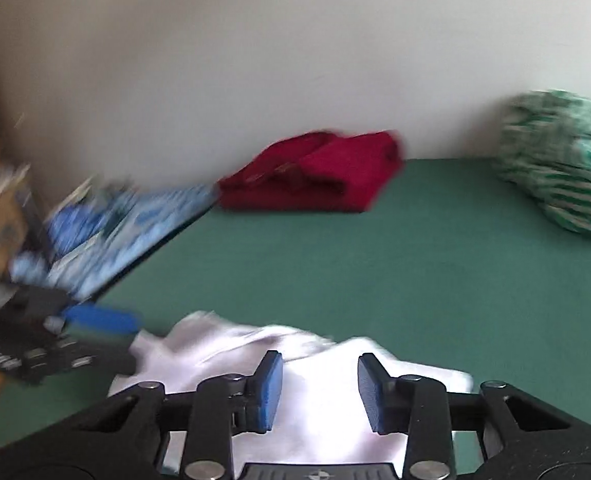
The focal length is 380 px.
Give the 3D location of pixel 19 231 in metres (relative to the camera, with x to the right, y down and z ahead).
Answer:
(-0.960, -0.049, 1.073)

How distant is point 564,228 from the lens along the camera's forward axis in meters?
0.33

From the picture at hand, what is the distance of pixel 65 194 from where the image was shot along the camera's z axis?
144.9 cm

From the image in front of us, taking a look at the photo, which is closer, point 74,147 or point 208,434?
point 208,434

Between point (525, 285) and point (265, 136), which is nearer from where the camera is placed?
point (525, 285)

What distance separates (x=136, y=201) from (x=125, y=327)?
0.81m

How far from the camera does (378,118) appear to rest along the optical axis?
0.62 m

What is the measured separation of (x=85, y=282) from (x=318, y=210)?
0.45 m

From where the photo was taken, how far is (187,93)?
808 millimetres

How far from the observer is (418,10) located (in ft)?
1.58

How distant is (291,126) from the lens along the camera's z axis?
721 millimetres

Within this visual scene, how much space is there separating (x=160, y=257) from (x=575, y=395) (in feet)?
1.86

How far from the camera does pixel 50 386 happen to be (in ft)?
1.20

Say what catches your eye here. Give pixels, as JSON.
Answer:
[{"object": "white cloth", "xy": [226, 358]}]

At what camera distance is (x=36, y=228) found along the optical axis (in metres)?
0.76

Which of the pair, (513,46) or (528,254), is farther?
(513,46)

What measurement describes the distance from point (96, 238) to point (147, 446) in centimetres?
89.5

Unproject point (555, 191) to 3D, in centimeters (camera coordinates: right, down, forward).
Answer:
(28.8, -6.0, 35.2)
